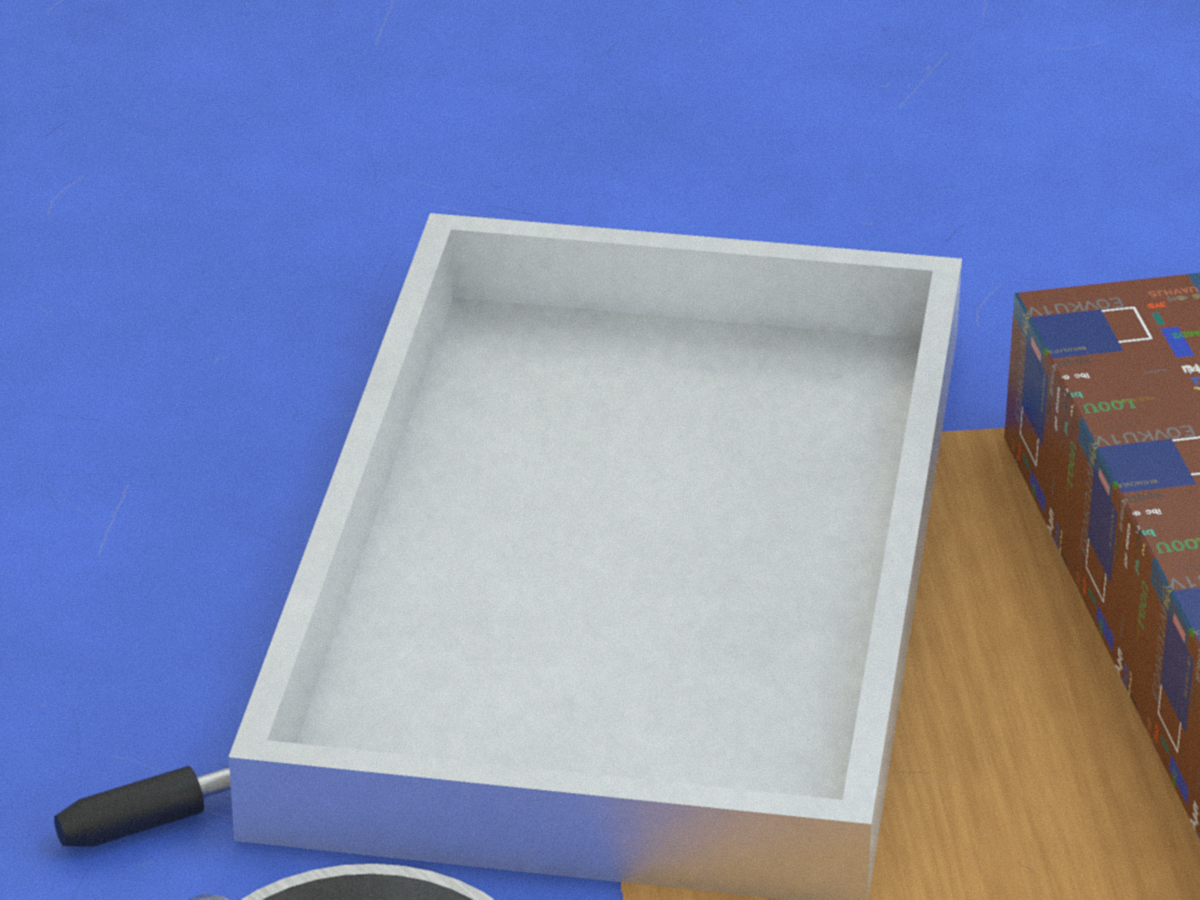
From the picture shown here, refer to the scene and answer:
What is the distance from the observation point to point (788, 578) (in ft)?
3.528

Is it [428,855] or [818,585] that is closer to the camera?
[428,855]

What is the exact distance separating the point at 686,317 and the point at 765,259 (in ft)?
0.106

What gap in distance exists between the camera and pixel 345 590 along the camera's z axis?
1.064 meters

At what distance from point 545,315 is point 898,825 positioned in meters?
0.246

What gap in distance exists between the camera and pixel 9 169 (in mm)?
1257

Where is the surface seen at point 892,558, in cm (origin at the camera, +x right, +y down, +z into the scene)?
(7.7, 2.9, 104.2)

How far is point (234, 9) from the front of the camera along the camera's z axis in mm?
1343

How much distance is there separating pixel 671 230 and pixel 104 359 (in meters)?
0.183

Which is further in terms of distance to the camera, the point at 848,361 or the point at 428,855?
the point at 848,361

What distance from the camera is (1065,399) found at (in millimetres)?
1066

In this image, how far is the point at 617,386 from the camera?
1151mm

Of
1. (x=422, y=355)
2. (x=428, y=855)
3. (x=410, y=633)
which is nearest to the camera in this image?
(x=428, y=855)

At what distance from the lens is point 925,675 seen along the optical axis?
1.046m

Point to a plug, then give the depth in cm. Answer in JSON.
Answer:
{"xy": [137, 806], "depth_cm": 98.8}

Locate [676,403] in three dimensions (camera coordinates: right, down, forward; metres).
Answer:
(0.022, -0.013, 1.144)

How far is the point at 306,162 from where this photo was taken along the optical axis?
1.261 metres

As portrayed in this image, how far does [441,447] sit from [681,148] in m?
0.186
